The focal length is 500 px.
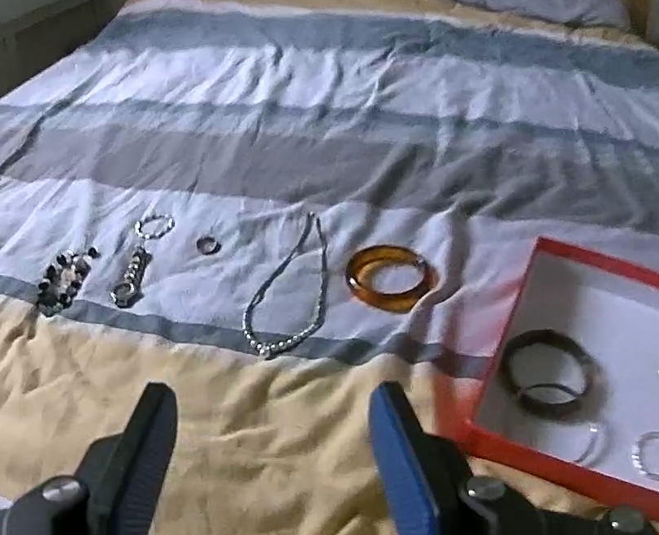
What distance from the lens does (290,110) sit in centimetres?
71.5

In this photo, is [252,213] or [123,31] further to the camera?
[123,31]

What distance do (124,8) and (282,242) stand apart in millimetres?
1352

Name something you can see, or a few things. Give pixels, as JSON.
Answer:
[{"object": "amber bangle", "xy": [392, 279]}, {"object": "pearl necklace", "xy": [289, 298]}, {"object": "dark bangle", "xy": [551, 371]}, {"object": "dark bead bracelet", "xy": [70, 275]}, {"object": "small ring", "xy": [208, 245]}]

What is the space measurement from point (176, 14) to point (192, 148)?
901 millimetres

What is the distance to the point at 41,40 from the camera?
1.600m

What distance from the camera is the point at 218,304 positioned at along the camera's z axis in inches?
16.08

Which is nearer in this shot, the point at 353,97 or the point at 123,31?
the point at 353,97

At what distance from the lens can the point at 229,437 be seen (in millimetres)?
306

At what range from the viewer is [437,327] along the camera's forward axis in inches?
15.04

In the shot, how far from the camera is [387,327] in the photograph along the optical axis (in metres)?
0.388

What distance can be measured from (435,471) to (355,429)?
233 mm

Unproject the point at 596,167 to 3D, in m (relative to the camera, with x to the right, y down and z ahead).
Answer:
(0.349, -0.127, 0.574)

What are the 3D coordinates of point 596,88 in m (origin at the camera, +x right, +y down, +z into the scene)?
(0.527, -0.339, 0.826)

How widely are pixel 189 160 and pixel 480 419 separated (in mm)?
464

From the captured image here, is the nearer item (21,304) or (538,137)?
(21,304)

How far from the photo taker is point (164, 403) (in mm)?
104

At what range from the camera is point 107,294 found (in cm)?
42.0
